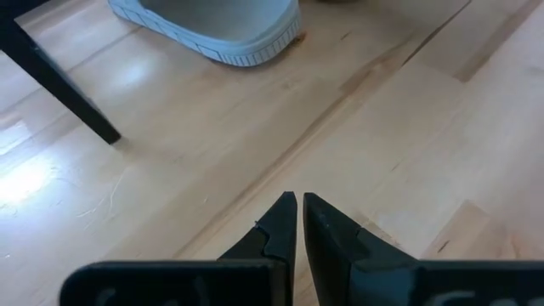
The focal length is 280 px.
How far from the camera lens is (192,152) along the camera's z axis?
206mm

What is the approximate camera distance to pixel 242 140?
0.671 feet

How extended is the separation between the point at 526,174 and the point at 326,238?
18.9cm

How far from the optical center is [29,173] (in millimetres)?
215

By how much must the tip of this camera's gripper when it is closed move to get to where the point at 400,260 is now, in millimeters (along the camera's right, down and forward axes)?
(16, 3, -53)

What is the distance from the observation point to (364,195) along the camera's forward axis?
17.9 centimetres

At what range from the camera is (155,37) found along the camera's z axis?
26.7cm

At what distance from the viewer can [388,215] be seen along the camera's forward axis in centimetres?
17.3

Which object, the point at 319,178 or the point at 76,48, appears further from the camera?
the point at 76,48

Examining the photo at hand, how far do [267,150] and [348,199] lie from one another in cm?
6.5

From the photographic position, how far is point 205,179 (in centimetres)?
19.5

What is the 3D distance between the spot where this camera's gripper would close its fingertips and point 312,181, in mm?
77

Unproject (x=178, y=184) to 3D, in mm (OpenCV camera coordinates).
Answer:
(-69, 20, 198)

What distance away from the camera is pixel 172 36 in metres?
0.246

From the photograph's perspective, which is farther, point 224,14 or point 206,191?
point 224,14

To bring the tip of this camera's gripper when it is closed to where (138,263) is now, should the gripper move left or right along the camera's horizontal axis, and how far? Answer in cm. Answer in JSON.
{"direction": "left", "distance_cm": 2.7}

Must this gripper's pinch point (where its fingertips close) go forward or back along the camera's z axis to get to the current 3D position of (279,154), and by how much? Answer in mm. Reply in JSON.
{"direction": "forward", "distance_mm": 86}

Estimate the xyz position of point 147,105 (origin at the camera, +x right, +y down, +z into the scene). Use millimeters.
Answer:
(-107, -42, 231)

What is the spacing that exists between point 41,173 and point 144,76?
113 mm

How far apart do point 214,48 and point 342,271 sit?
0.668 ft

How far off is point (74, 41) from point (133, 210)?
0.673ft

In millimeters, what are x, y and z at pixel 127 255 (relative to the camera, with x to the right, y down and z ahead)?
(-95, 65, 177)

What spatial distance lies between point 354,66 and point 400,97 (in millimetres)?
45

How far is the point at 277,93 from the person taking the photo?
0.219 m
